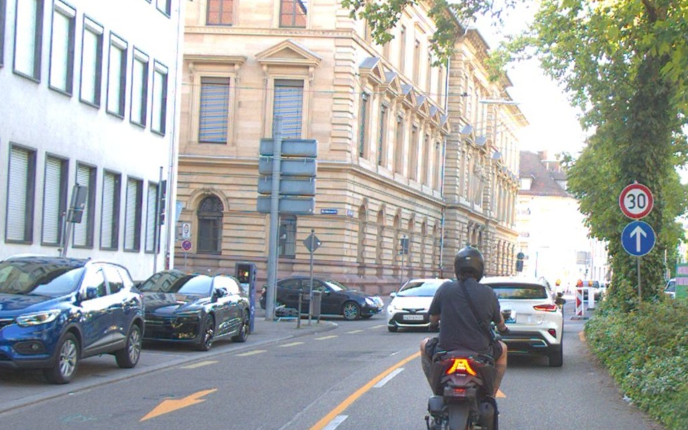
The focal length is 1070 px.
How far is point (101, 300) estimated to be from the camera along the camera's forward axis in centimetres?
1614

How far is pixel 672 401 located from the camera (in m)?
9.45

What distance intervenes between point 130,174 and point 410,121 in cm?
2871

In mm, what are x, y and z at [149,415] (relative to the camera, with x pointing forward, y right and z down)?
(11755, -2080, 2064)

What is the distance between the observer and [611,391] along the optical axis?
14.0m

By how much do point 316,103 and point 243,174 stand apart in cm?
430

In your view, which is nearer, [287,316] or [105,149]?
[105,149]

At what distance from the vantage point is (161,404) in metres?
12.9

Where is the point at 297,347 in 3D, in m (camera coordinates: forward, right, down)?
(23.57, -1.01, 2.76)

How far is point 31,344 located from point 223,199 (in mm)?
33319

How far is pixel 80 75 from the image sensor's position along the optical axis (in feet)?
90.0

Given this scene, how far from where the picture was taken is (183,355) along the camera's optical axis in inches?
794

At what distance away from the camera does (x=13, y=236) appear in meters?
24.4

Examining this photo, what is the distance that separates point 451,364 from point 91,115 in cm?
2132

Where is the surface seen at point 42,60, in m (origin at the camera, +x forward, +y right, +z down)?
(25.23, -6.73, -3.29)

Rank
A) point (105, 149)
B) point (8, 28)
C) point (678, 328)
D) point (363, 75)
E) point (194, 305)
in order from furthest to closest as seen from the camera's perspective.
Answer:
point (363, 75)
point (105, 149)
point (8, 28)
point (194, 305)
point (678, 328)

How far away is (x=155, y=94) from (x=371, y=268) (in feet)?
63.4

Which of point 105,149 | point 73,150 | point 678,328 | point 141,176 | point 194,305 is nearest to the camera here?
point 678,328

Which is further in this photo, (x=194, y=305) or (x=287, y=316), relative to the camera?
(x=287, y=316)

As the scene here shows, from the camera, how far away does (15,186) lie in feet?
80.1

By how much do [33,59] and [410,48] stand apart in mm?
34242

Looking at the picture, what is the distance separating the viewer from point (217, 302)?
72.3 feet
